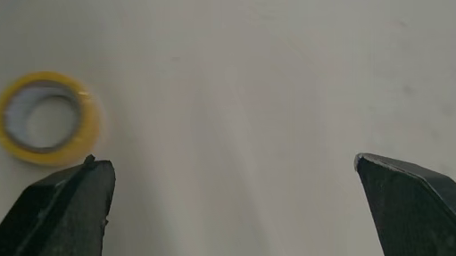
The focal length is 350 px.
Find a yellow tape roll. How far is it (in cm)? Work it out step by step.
Location: (21, 96)
Edge pixels: (46, 71), (46, 165)
Size in pixels = 165 - 71 = 94 px
Physical size: about 4.8 cm
Depth = focal length * physical size / size in pixels = 350 * 4.8 / 94 = 17.9 cm
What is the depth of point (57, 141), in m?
0.179
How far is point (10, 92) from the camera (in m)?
0.173
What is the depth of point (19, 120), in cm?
17.8
